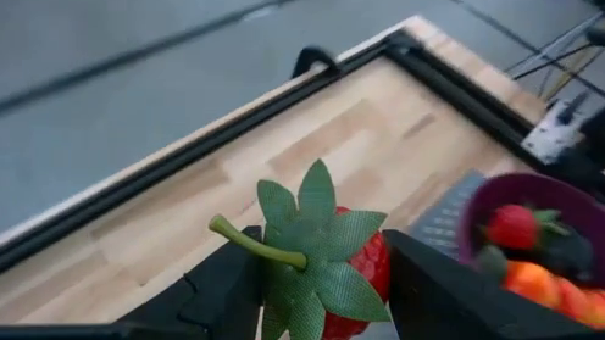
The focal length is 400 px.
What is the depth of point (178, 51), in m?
1.980
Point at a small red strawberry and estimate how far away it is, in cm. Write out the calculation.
Location: (515, 227)
Opposite edges: (487, 227), (560, 227)
Span in the image = 560 - 487 = 73 px
True span ≈ 5.5 cm
Depth = focal length × true span / span in the image = 400 × 5.5 / 73 = 30.1 cm
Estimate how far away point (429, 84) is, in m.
0.696
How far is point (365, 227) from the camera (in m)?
0.095
